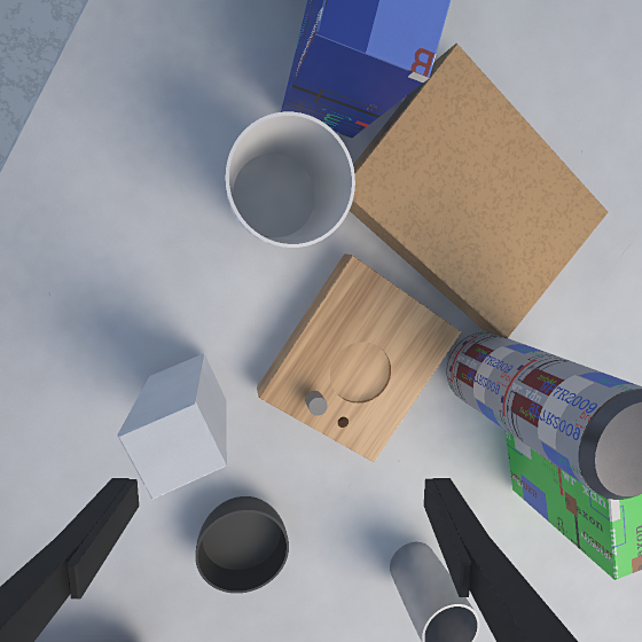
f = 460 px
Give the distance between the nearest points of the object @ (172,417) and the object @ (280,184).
3.1 inches

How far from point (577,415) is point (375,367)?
4.8 inches

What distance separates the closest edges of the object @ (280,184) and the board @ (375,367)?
1.2 inches

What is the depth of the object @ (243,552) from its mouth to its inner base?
0.7 inches

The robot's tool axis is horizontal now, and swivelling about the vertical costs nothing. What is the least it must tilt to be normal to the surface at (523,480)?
0 deg

